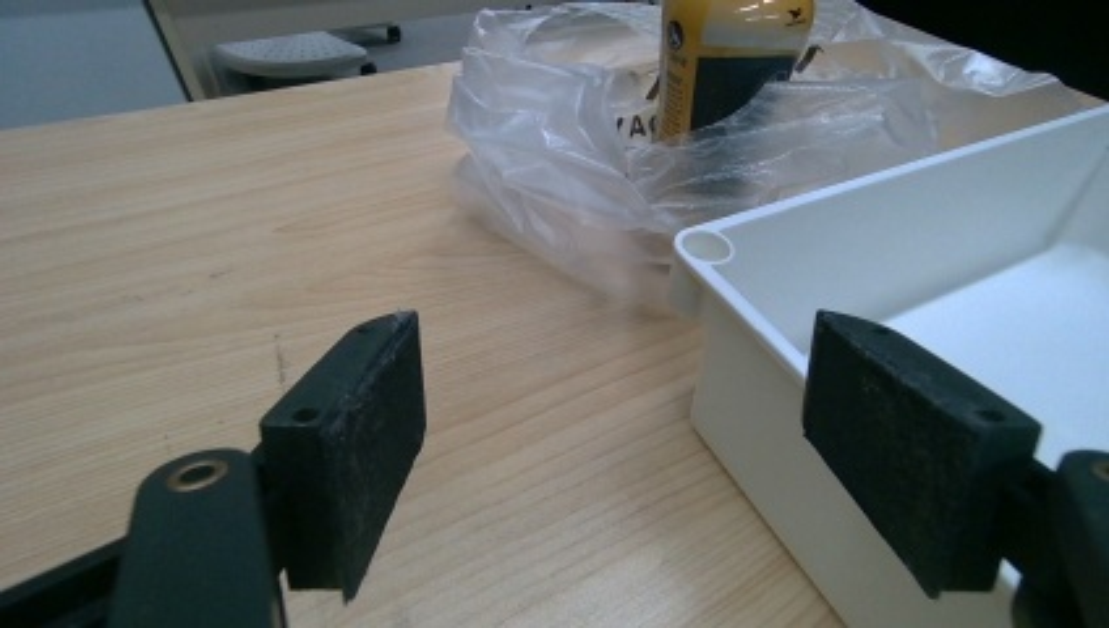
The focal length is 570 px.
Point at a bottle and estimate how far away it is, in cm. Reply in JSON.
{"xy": [733, 40], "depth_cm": 21.0}
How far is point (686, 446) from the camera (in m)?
0.22
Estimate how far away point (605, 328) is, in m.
0.27
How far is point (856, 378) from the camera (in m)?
0.09
